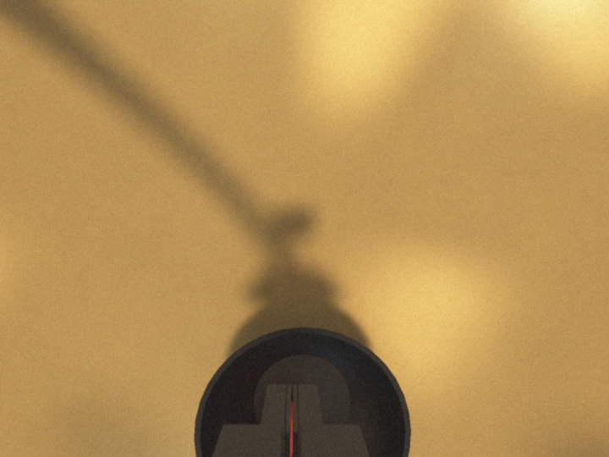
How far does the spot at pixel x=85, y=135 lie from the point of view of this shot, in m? 0.210 m
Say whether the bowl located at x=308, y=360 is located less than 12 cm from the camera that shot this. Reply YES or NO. NO
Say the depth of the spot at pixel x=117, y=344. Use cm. 21.2 cm
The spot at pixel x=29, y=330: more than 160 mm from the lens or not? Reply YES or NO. YES
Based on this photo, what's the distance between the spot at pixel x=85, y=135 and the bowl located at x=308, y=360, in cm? 19.3 cm
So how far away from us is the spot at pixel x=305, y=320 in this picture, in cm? 21.5 cm
